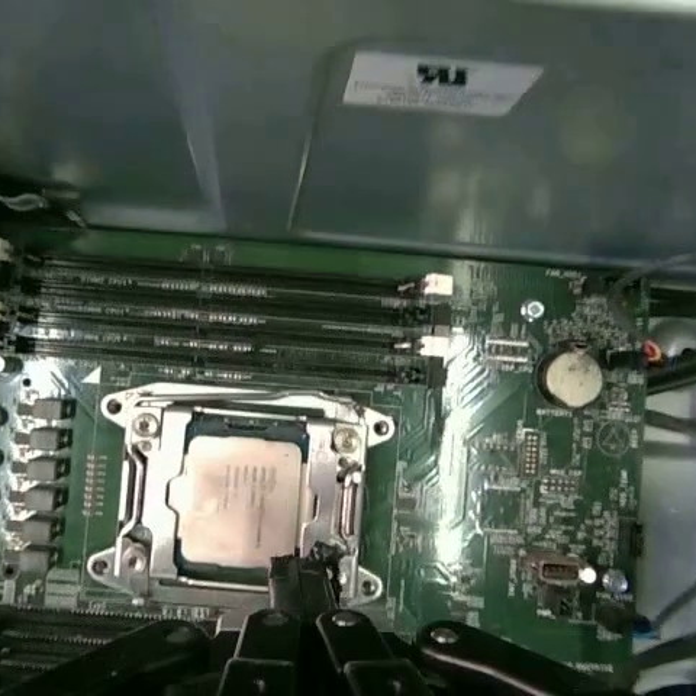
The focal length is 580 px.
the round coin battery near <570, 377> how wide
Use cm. 2.2 centimeters
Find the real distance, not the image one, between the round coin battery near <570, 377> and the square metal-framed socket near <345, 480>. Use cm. 8.8 centimeters
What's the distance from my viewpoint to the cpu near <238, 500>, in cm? 19.7 centimeters
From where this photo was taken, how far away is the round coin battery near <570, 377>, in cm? 20.3 centimeters
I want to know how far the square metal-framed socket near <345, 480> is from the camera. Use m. 0.199 meters
